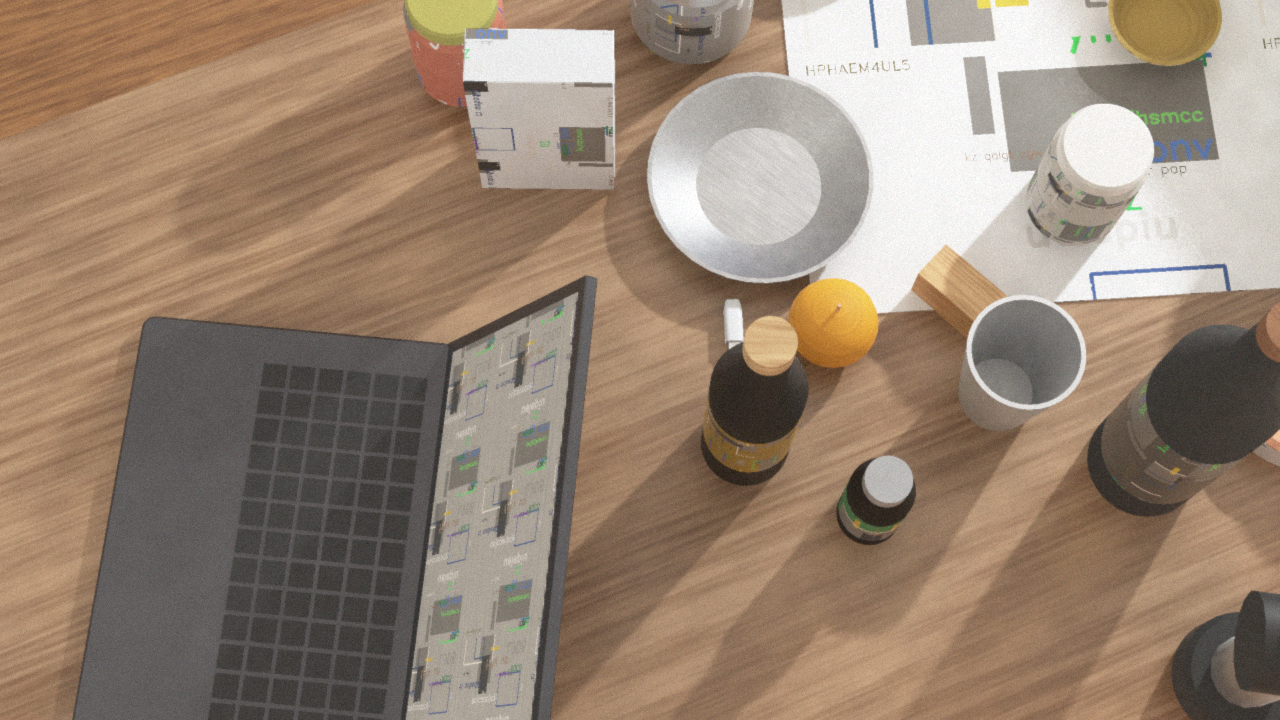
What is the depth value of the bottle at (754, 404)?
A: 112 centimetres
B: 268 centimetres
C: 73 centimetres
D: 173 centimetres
A
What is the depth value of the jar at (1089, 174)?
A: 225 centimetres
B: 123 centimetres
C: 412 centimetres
B
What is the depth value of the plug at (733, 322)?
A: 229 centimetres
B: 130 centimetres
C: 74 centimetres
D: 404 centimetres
B
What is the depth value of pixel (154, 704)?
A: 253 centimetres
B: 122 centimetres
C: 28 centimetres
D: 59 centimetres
B
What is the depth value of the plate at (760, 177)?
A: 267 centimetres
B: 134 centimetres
B
